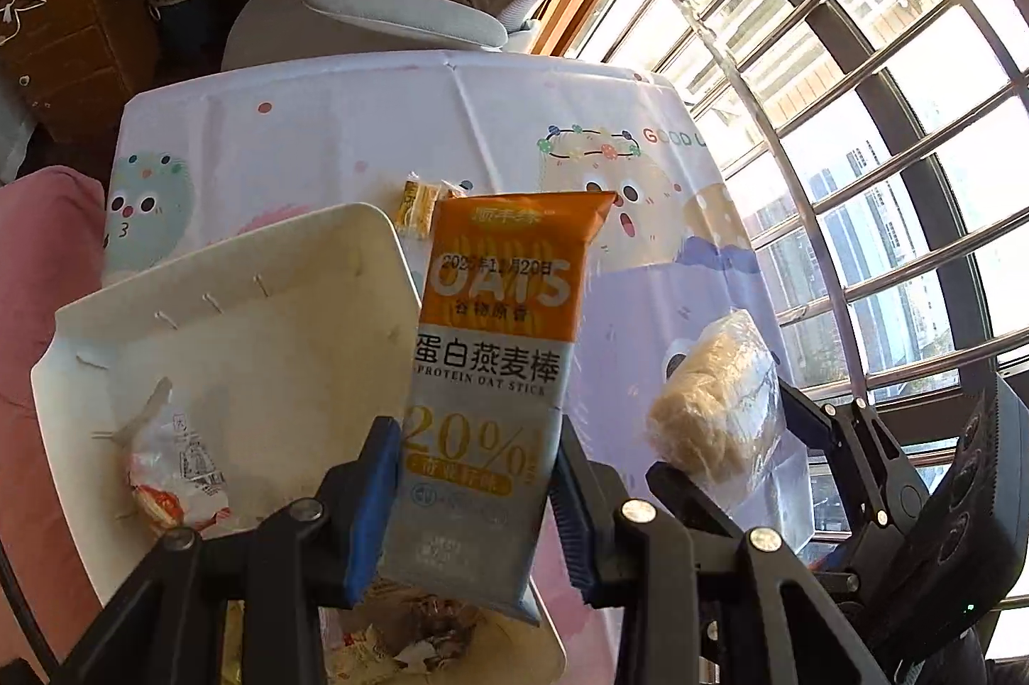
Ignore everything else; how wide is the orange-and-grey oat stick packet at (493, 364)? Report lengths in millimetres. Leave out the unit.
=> 39
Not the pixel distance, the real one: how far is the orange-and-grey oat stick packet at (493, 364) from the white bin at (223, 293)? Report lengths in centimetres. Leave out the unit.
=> 23
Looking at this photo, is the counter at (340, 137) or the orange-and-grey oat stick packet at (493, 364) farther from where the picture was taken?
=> counter
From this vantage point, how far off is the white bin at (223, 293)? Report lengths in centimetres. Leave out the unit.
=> 26
